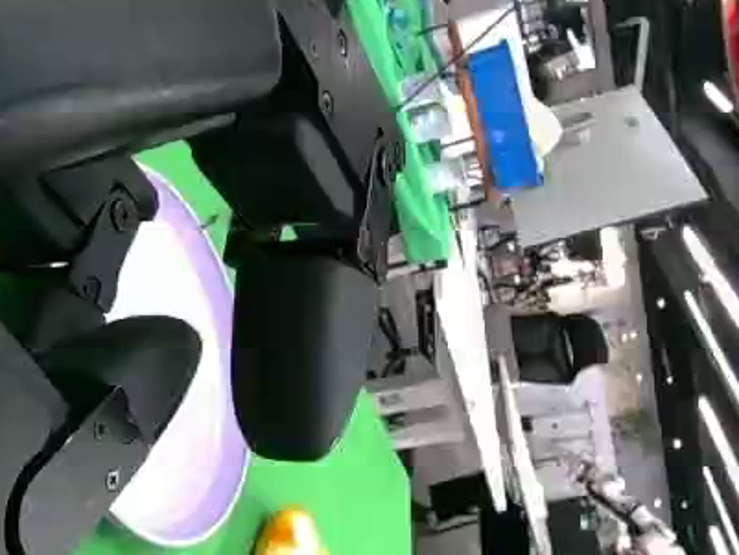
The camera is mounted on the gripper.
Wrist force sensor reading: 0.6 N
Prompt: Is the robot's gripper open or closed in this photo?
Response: It is open.

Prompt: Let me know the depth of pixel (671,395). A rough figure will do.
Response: 5.9 meters

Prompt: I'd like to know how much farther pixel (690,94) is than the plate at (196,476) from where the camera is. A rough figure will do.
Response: 5.8 meters

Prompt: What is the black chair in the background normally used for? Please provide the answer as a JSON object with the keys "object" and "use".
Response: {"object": "chair", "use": "sitting"}

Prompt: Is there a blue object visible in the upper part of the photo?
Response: Yes, a blue object is visible in the upper part of the photo.

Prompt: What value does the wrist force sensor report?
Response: 0.6 N

